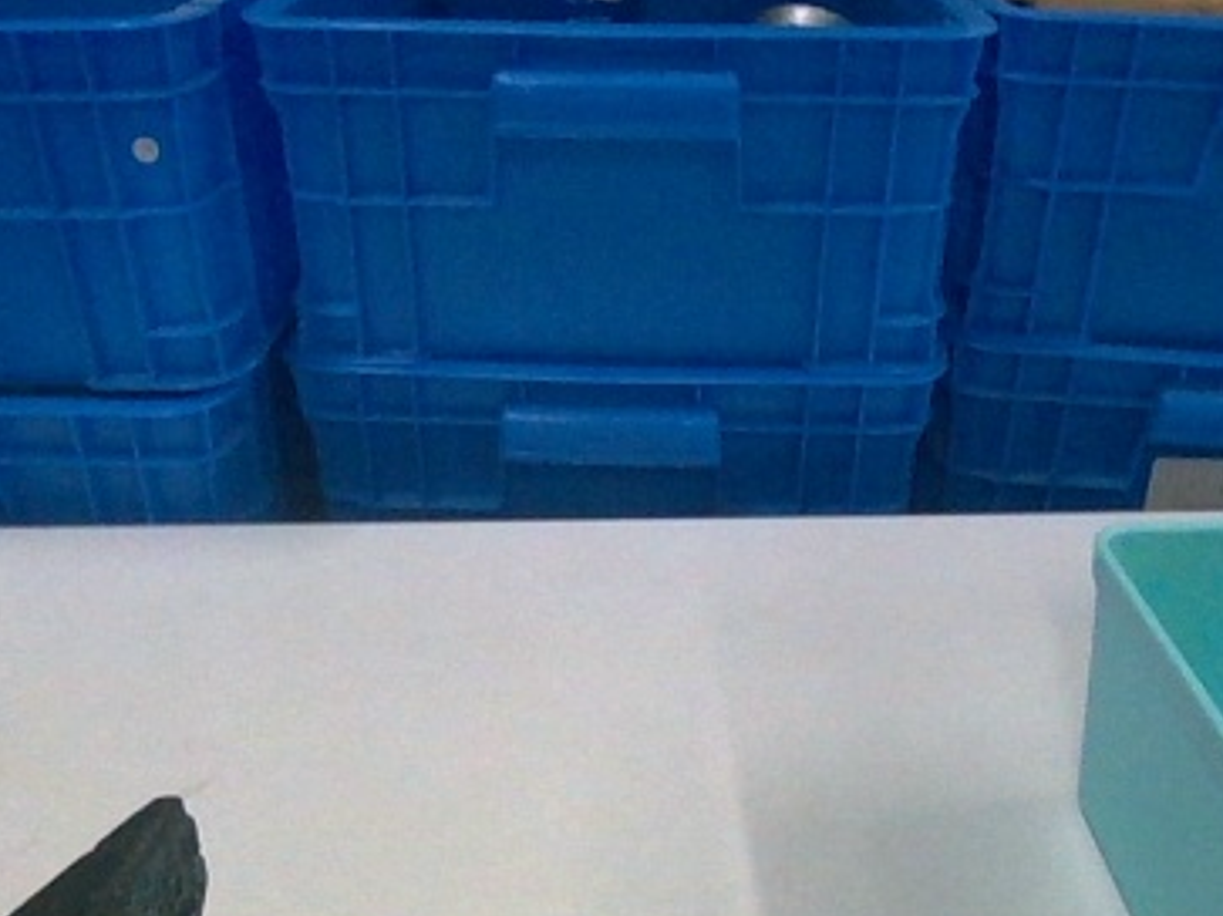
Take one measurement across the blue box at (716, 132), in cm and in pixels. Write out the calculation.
Physical size: about 28.9 cm
Endpoints: (285, 137), (959, 130)
Size in pixels = sqrt((959 - 285)^2 + (137 - 130)^2) = 674 px
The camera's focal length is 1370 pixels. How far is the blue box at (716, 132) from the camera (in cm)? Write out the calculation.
Depth = focal length * physical size / size in pixels = 1370 * 28.9 / 674 = 58.7 cm
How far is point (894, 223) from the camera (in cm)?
60.6
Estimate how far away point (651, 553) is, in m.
0.594
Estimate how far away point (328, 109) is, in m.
0.578
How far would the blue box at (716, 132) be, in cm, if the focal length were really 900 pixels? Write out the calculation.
Depth = focal length * physical size / size in pixels = 900 * 28.9 / 674 = 38.6 cm
